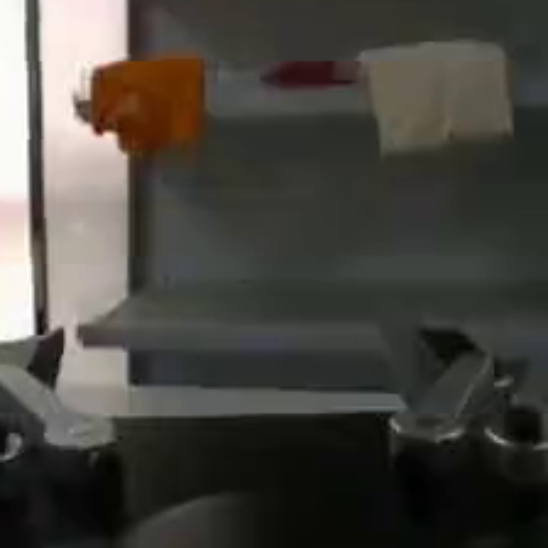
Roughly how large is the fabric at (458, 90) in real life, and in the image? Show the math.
Actual span: about 19.0 cm
Edges: (374, 103), (507, 84)
Span in pixels = sqrt((507 - 374)^2 + (103 - 84)^2) = 134 px
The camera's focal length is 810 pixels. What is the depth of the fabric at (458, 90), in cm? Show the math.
Depth = focal length * actual span / span in pixels = 810 * 19.0 / 134 = 114.9 cm
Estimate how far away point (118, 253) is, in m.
1.60
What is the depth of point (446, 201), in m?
1.54
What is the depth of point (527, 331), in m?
1.19
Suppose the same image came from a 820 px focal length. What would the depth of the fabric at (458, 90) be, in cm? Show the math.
Depth = focal length * actual span / span in pixels = 820 * 19.0 / 134 = 116.3 cm
